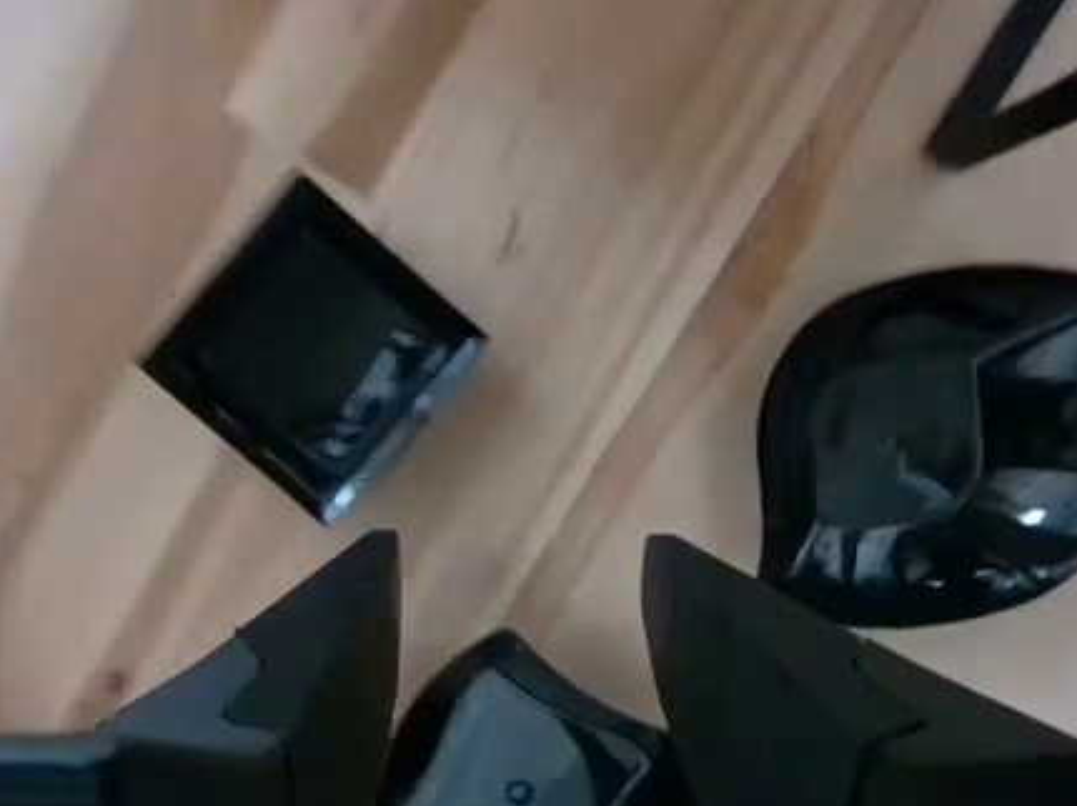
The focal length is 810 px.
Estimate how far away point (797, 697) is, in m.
0.068
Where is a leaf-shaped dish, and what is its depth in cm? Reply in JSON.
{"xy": [945, 429], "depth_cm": 20.4}
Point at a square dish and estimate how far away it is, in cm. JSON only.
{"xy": [311, 346], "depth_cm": 20.6}
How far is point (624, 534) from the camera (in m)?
0.220
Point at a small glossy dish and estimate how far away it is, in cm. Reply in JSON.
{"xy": [507, 777], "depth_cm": 19.5}
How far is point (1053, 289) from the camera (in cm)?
19.9
